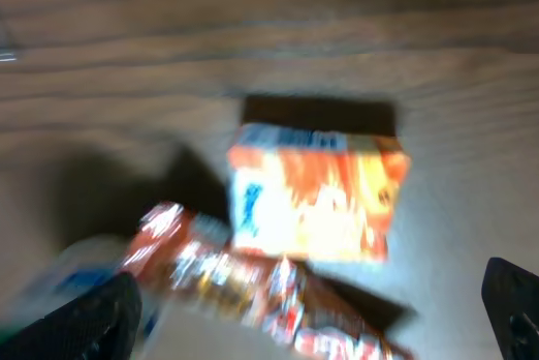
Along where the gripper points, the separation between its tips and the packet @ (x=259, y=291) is 5.1cm.
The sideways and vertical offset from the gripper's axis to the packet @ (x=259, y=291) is 2.2cm to the left and 4.7cm down.
